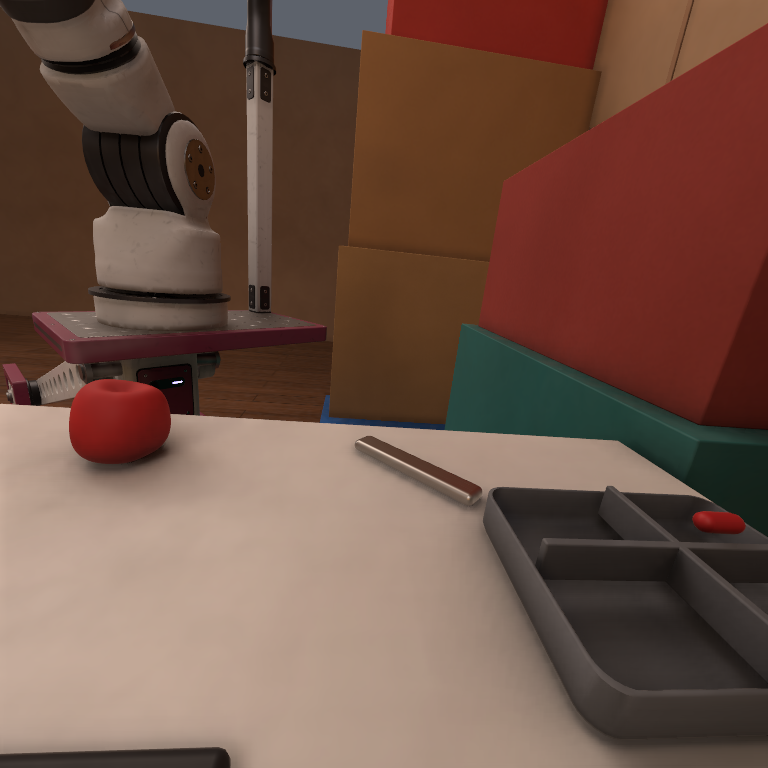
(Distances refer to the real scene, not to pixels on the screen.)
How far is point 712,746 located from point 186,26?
5.288 meters

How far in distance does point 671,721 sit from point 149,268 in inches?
21.35

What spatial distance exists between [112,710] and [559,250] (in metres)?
0.603

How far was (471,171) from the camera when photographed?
1.228m

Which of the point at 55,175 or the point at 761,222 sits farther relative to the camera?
the point at 55,175

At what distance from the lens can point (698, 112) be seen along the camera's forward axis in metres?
0.318

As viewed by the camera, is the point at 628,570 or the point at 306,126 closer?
the point at 628,570

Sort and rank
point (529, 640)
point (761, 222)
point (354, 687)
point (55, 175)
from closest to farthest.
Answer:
point (354, 687), point (529, 640), point (761, 222), point (55, 175)

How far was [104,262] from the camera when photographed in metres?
0.433

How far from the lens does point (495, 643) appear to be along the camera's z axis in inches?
5.15

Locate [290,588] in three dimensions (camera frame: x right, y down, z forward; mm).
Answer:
(-37, 82, 144)

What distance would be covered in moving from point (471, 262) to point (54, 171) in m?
4.814

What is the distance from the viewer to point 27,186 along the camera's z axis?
375.9 centimetres

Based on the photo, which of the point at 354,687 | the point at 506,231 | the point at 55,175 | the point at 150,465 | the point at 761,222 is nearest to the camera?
the point at 354,687

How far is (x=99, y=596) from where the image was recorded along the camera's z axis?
5.23 inches

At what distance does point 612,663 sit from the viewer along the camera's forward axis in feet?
0.413

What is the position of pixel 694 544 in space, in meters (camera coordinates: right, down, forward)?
(0.128, 0.066, 0.149)

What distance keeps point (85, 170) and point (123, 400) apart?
5.141 metres

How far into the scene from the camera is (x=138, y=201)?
0.440 m

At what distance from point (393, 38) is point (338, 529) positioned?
145.9 centimetres

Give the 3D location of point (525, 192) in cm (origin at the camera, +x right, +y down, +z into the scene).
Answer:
(25.1, -34.0, 63.9)

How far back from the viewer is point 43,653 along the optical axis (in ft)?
0.370

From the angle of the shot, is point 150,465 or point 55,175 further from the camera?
point 55,175
